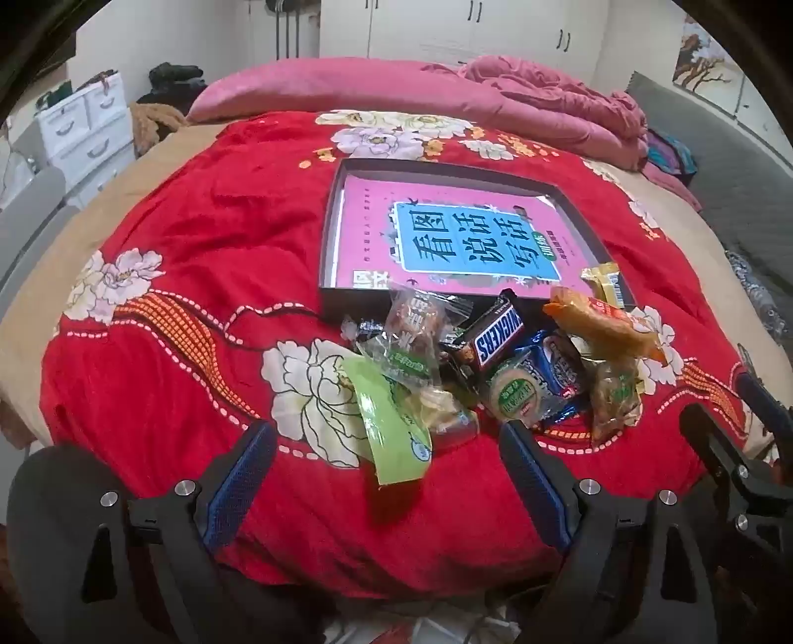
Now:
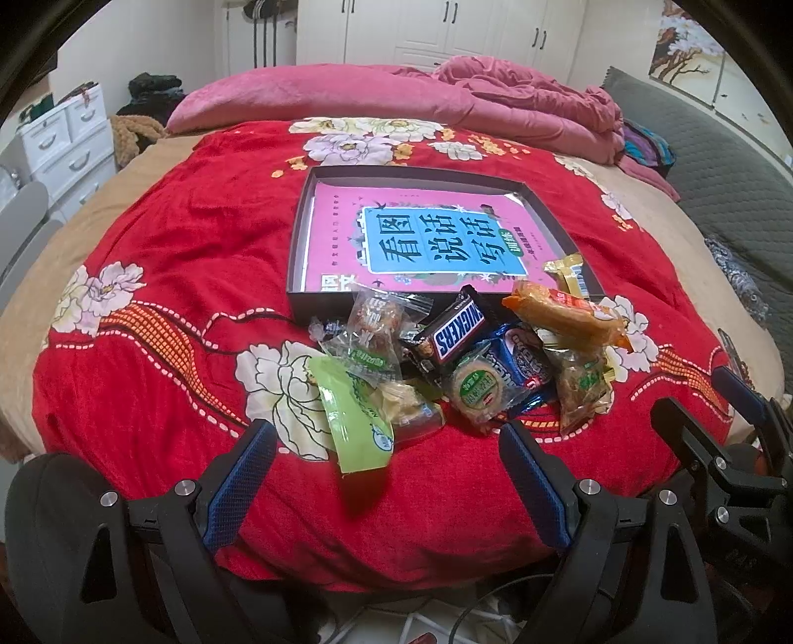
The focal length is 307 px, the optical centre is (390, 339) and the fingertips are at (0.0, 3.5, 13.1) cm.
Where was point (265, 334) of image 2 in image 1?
[293, 331]
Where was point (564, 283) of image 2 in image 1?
[601, 291]
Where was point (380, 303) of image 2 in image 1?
[422, 304]
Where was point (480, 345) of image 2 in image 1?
[518, 351]
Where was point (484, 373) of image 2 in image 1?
[523, 381]
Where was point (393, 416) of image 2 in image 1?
[430, 424]
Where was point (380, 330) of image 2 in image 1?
[422, 333]
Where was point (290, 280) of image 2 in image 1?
[321, 274]
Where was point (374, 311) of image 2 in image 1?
[416, 312]
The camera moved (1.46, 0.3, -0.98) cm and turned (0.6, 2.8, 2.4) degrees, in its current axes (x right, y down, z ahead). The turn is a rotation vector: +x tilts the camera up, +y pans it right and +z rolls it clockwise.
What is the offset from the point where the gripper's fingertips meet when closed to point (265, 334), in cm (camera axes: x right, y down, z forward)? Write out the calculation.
Match in image 1: (293, 331)
Lens distortion: too large to triangulate
Depth ≈ 21.6 cm
Right of the camera ≈ -9.3 cm
Down from the camera ≈ -0.4 cm
Offset = (right, down, depth) - fingertips = (-9.3, -0.4, 21.6) - (0.0, 3.5, 13.1) = (-9.3, -3.9, 8.5) cm
Between the fingers? no
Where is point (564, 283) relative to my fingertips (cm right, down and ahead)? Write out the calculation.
Match in image 1: (601, 291)
Lens distortion: too large to triangulate
Depth ≈ 22.6 cm
Right of the camera ≈ 14.7 cm
Down from the camera ≈ -4.7 cm
Offset = (right, down, depth) - fingertips = (14.7, -4.7, 22.6) - (0.0, 3.5, 13.1) = (14.7, -8.2, 9.5) cm
Between the fingers? no
